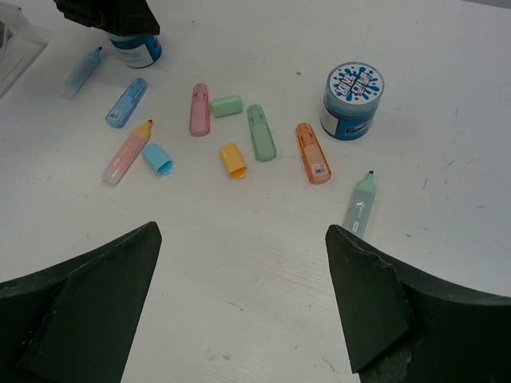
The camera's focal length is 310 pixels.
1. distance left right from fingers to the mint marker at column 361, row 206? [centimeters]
Right by 12.4 cm.
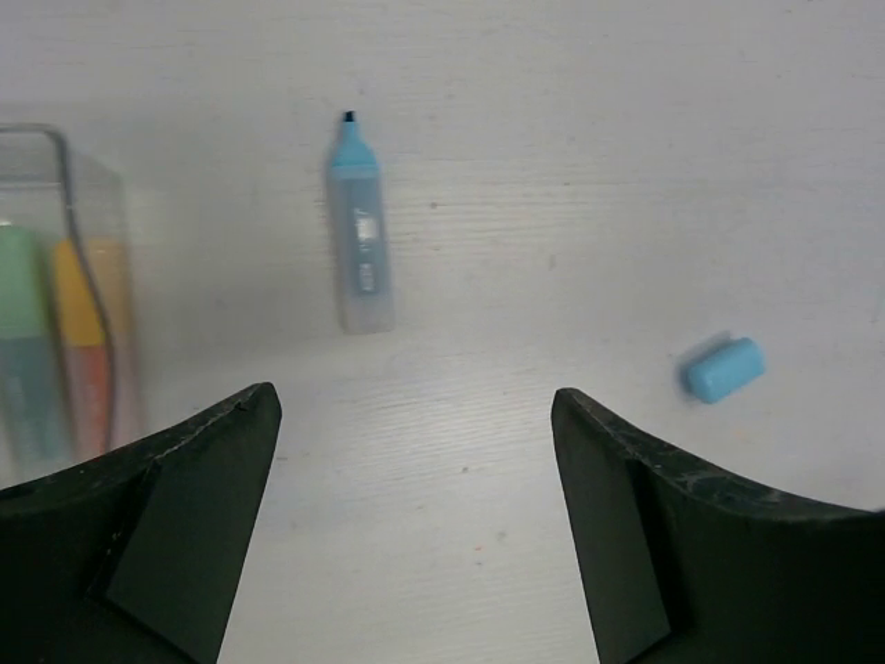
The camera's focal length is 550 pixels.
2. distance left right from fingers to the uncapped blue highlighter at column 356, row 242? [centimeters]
Left by 3.1 cm.
